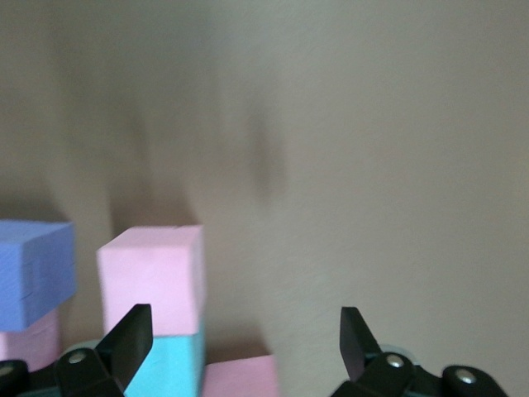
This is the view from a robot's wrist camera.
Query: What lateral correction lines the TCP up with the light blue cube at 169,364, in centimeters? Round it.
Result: 6 cm to the left, more or less.
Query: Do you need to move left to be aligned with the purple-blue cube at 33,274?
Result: yes
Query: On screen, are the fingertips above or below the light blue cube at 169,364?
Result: The fingertips appear above the light blue cube at 169,364 in the photo.
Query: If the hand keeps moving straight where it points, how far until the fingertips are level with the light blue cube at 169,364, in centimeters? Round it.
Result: I'd say 5 cm.
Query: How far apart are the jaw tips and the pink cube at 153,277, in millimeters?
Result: approx 78 mm
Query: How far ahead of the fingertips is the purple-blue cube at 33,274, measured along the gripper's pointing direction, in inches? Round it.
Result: Estimated 2 in.
